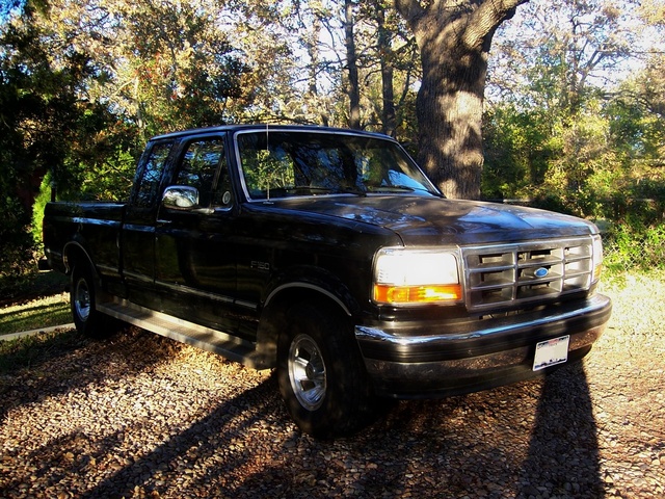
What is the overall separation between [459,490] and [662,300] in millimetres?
4836

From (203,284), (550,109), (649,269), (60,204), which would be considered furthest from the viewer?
(550,109)

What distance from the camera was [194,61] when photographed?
51.7 ft

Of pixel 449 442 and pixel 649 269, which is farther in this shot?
pixel 649 269

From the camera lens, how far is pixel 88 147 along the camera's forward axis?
8523 mm

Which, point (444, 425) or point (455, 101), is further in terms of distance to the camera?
point (455, 101)

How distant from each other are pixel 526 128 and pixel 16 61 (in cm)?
1697

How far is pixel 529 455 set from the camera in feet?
10.8

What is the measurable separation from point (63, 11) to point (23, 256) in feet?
49.2

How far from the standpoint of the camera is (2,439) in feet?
12.0

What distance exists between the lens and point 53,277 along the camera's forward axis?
1636cm

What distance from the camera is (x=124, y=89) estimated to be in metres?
24.8

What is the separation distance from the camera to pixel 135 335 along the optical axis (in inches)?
239

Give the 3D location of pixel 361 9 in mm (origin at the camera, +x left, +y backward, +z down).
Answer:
(-842, -17281, -7054)

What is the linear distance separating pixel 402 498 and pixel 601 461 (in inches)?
47.2

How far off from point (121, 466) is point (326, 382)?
1241 mm

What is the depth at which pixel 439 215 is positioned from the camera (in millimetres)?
3521

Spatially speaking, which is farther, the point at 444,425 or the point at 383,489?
the point at 444,425

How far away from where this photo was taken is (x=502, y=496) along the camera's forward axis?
2.88 m

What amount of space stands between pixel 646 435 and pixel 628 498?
85 centimetres

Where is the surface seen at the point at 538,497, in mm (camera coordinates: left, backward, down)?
(-1011, -2877, 1215)

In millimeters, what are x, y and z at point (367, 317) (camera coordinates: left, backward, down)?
(-186, -3129, 363)

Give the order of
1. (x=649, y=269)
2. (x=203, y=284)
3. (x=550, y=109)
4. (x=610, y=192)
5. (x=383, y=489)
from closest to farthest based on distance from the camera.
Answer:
(x=383, y=489)
(x=203, y=284)
(x=649, y=269)
(x=610, y=192)
(x=550, y=109)
